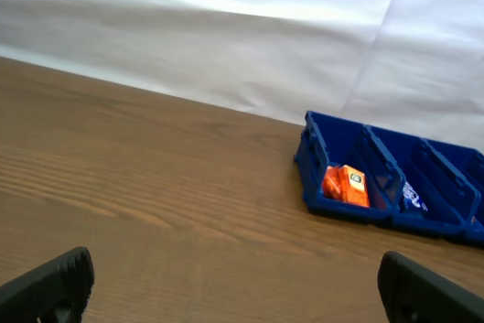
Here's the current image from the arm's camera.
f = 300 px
Compared with the jaws, the blue candy wrapper at (414, 207) is off to the right.
Looking down the gripper's axis, the fingertips are behind the blue tray at (475, 199) by 24.7 centimeters.
The blue tray at (475, 199) lies to the gripper's right.
Measured along the approach axis, the fingertips are short of the blue candy wrapper at (414, 207) by 27.7 centimeters.
